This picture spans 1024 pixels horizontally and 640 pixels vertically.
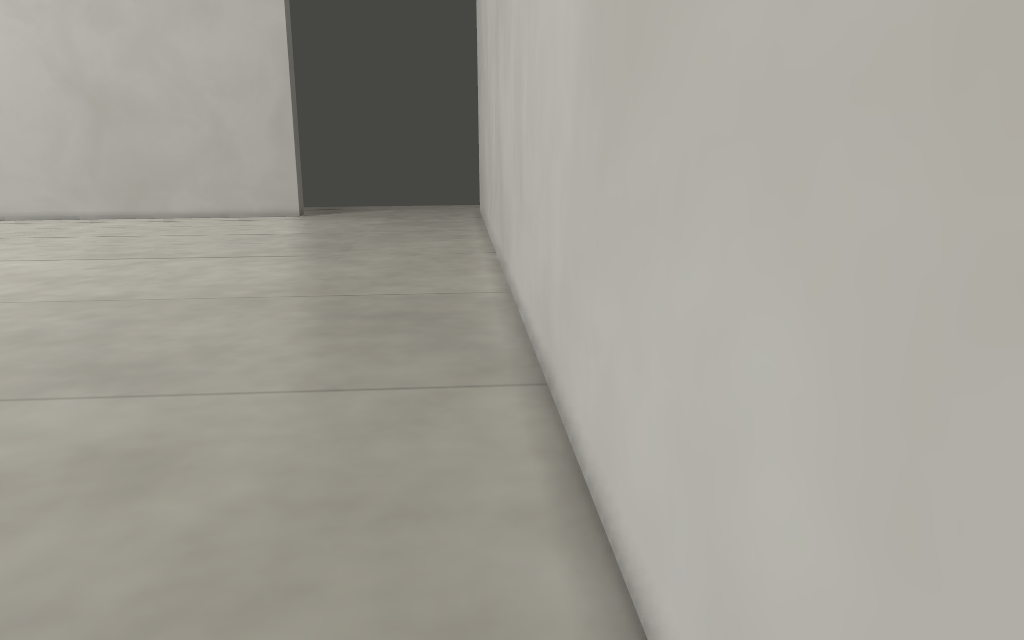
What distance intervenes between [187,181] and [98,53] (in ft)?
2.04

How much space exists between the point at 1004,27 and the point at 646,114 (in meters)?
0.26

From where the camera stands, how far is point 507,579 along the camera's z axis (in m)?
0.47

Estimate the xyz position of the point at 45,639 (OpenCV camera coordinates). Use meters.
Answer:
(-0.265, 0.181, 0.413)

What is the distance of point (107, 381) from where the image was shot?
89.0cm

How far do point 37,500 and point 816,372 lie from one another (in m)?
0.61

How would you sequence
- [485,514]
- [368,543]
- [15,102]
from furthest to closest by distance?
[15,102] → [485,514] → [368,543]

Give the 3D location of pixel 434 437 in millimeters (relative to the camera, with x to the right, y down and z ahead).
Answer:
(-75, 114, 705)

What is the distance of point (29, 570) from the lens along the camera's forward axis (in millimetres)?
483

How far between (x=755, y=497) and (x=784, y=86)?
135 mm

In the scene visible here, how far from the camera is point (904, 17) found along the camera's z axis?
0.16m

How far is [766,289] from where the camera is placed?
9.35 inches

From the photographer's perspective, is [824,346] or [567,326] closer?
[824,346]

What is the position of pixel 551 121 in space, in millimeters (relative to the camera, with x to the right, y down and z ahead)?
(42, -209, 769)

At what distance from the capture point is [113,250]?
7.049ft

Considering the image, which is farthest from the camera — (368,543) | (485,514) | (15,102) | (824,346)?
(15,102)

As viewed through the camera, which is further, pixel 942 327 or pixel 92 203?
pixel 92 203

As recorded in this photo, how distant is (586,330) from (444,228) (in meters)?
2.19

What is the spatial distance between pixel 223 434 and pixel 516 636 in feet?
1.39

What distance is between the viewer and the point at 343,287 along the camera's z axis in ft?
4.97

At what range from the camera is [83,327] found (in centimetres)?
117.5

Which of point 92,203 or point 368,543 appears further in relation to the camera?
point 92,203

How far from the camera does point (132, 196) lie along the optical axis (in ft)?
10.60
